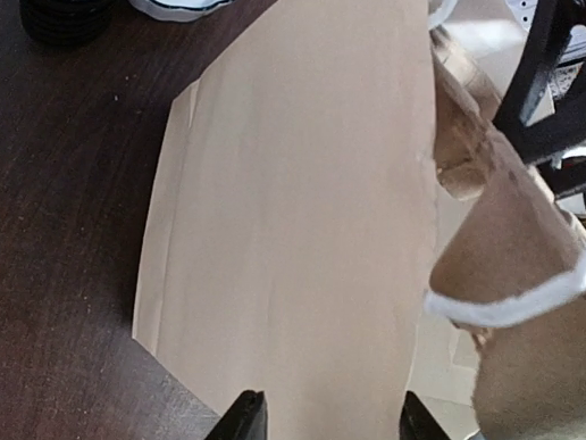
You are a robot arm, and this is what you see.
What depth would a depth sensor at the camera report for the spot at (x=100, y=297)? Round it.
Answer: 29 centimeters
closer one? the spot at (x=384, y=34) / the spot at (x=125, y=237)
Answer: the spot at (x=384, y=34)
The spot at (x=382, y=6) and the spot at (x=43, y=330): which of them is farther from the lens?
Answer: the spot at (x=43, y=330)
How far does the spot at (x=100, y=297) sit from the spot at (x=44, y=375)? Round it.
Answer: 9 centimeters
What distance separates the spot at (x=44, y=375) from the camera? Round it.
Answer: 26 centimeters
